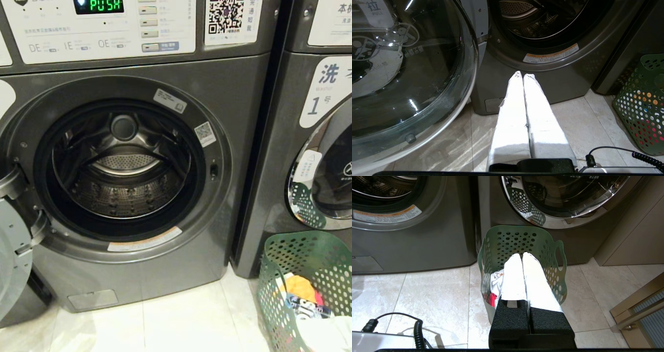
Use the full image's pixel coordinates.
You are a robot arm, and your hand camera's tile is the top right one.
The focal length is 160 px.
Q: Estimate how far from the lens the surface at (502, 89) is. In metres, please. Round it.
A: 0.70m
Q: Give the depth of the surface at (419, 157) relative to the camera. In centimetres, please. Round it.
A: 70cm
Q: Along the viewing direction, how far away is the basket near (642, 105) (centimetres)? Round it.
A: 68cm
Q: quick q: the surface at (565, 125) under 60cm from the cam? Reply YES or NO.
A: NO
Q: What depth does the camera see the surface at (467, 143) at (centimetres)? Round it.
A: 75cm
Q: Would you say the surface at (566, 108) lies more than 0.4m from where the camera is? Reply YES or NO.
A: YES
